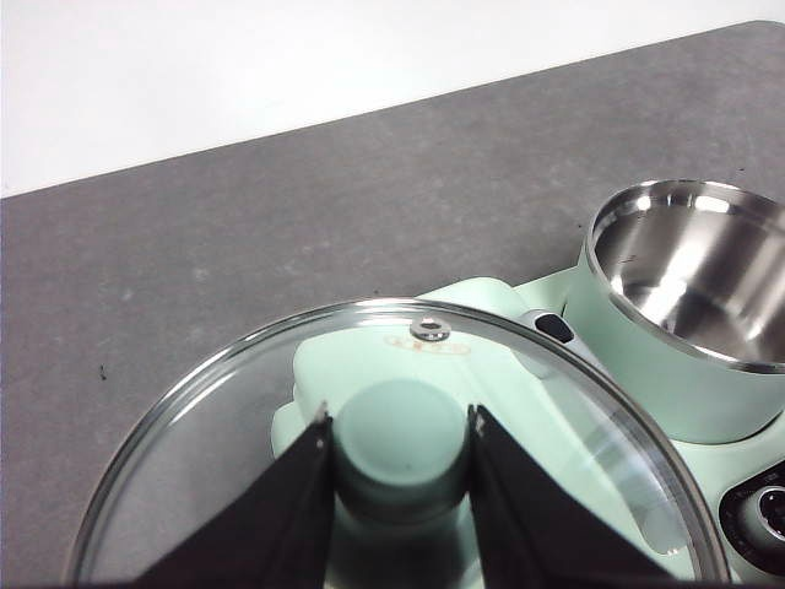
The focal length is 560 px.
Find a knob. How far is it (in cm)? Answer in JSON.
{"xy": [762, 520], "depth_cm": 30.4}
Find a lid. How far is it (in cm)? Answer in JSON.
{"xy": [369, 358], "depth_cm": 18.2}
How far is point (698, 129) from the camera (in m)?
0.69
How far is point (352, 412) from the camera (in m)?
0.12
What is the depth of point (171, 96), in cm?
59.4
